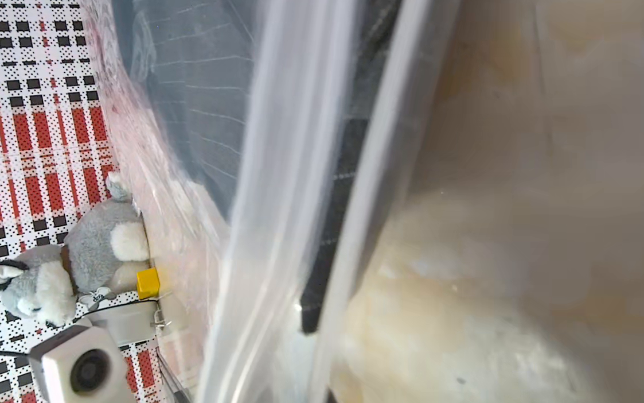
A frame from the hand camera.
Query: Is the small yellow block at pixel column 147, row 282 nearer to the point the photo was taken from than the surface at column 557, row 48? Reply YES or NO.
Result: NO
